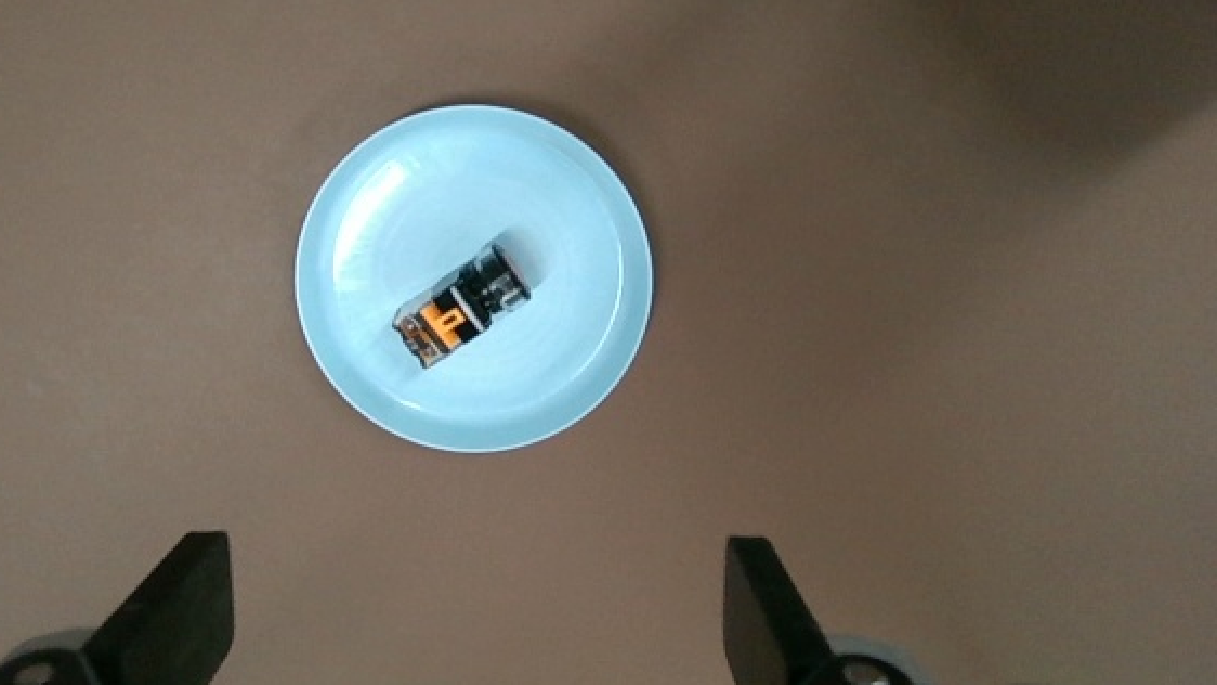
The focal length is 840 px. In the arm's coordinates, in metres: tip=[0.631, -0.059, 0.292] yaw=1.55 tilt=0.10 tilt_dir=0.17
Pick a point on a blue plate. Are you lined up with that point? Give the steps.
Blue plate: pixel (449, 181)
Where the gripper would land: (499, 291)
Error right in the picture ~ -0.025 m
Error up in the picture ~ 0.053 m
Picture right, in the arm's axes = (cos(yaw), sin(yaw)) = (cos(1.55), sin(1.55)) = (0.021, 1.000)
Picture up, in the arm's axes = (-sin(yaw), cos(yaw)) = (-1.000, 0.021)
Move = error right * picture right + error up * picture up = -0.025 * (0.021, 1.000) + 0.053 * (-1.000, 0.021) = (-0.054, -0.024) m
Target = tip + move = (0.631, -0.059) + (-0.054, -0.024) = (0.577, -0.083) m
Length of the move = sqrt((-0.054)**2 + (-0.024)**2) = 0.059 m
Lined up (within 0.02 m)? 0.059 >= 0.02, so no
